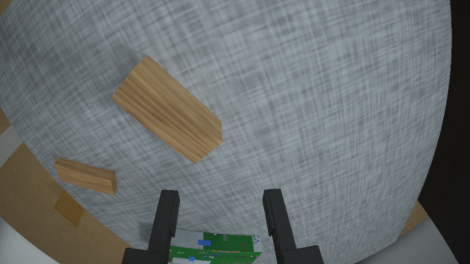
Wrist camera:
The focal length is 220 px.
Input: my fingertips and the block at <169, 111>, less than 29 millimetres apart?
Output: no
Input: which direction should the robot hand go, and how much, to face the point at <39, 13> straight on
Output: left 166 millimetres, up 123 millimetres
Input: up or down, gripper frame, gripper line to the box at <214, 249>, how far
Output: down 191 millimetres
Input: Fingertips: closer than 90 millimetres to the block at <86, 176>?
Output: no
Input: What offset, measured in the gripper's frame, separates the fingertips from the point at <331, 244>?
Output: right 229 millimetres, down 314 millimetres, forward 89 millimetres
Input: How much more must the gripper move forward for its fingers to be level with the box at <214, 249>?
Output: about 52 millimetres
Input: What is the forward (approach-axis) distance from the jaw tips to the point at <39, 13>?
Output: about 75 millimetres
